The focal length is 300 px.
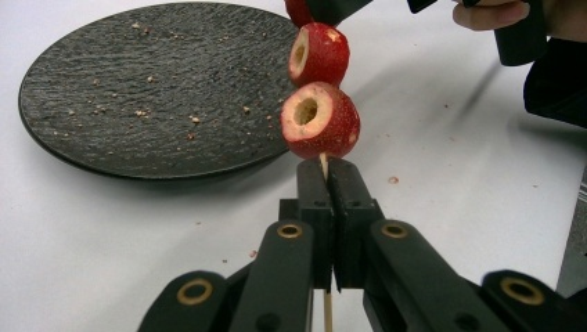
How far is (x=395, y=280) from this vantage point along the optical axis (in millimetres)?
57

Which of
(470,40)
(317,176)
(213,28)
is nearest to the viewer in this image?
(317,176)

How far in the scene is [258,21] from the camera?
271 millimetres

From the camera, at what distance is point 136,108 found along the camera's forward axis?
0.650 feet

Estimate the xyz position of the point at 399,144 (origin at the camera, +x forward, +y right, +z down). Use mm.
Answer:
(210, 74, -15)

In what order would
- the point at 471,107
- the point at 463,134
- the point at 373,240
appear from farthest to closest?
the point at 471,107, the point at 463,134, the point at 373,240

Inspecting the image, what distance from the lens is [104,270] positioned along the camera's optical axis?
0.463 feet

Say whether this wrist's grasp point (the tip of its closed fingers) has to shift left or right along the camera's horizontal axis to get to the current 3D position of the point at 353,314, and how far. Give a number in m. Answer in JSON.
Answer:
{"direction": "right", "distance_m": 0.018}

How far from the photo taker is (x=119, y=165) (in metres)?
0.153

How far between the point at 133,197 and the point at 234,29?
17.5cm

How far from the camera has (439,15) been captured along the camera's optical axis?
0.353m

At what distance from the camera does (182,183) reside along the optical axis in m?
0.176

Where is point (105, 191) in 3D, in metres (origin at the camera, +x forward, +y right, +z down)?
(0.168, -0.106, 0.014)

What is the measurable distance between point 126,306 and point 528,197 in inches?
9.13

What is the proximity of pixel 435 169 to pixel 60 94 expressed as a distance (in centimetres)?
24.6

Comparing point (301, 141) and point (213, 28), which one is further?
point (213, 28)

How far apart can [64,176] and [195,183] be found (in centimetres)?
7.6

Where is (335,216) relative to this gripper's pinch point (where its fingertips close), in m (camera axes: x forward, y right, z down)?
(-0.033, 0.002, 0.006)

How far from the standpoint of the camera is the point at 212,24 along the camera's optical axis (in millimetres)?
269

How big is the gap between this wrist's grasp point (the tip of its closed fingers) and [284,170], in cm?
7.6

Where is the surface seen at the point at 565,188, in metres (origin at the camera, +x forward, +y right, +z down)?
(0.193, 0.176, 0.015)

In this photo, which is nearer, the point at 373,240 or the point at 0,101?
the point at 373,240

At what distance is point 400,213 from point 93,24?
10.71 inches

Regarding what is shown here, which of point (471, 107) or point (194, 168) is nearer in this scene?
point (194, 168)

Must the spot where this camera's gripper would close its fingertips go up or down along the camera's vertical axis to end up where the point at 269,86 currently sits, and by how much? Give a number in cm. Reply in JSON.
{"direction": "up", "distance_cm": 6.7}

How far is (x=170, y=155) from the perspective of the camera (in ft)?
0.550

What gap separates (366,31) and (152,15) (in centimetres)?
20.7
